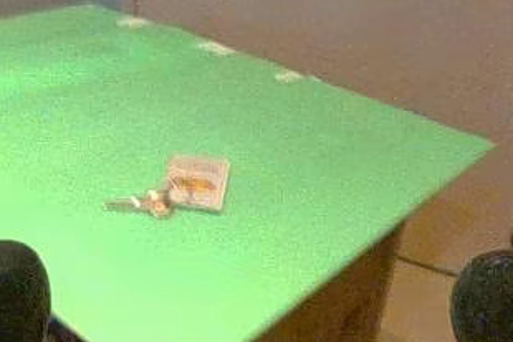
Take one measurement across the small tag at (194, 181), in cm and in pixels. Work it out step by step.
Actual span ≈ 4.6 cm
Edge pixels: (167, 178), (225, 186)
Span in pixels = √((225 - 167)² + (186 - 178)²) = 59 px
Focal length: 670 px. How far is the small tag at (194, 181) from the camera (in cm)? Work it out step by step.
Depth = focal length × actual span / span in pixels = 670 × 4.6 / 59 = 52.2 cm
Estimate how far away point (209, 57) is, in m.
0.80
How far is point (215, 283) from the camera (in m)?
0.43
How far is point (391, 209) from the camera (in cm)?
51.8
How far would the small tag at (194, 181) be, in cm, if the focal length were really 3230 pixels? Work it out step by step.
Depth = focal length × actual span / span in pixels = 3230 × 4.6 / 59 = 251.8 cm
